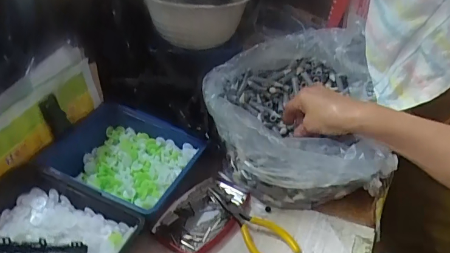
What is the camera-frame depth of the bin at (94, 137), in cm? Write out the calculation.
Opposite edges: (39, 157), (205, 144)
Physical size across the line of sight ~ 21.6 cm
Size in pixels = sqrt((205 - 39)**2 + (157 - 144)**2) = 167 px
Focal length ~ 390 px
Distance from the camera = focal length * physical size / size in pixels = 390 * 21.6 / 167 = 50.4 cm
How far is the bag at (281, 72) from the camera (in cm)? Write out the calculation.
Opposite edges: (276, 38), (320, 204)
Physical size across the line of sight ~ 22.8 cm
Size in pixels = sqrt((320 - 276)**2 + (204 - 38)**2) = 172 px
Distance from the camera = focal length * physical size / size in pixels = 390 * 22.8 / 172 = 51.7 cm
